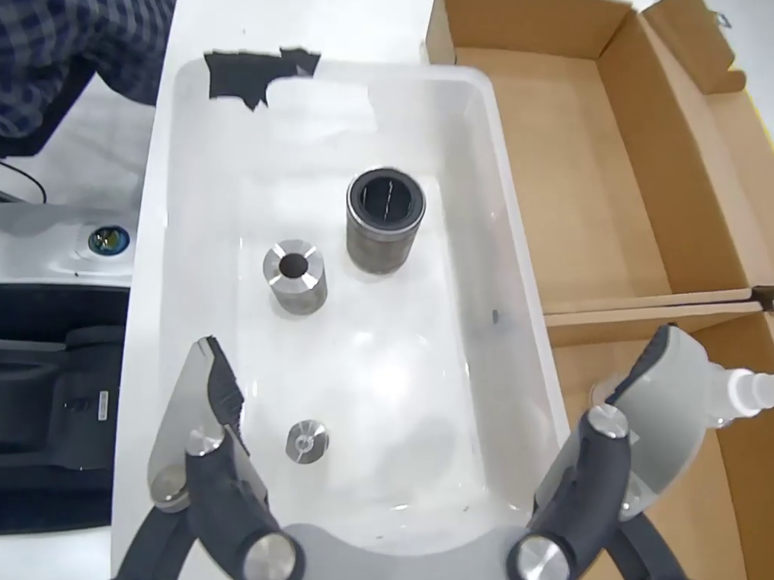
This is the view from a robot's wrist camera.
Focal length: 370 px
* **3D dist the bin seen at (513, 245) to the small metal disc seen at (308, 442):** 0.165 m
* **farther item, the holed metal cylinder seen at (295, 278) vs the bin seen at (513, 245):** The holed metal cylinder
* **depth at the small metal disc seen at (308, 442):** 0.209 m
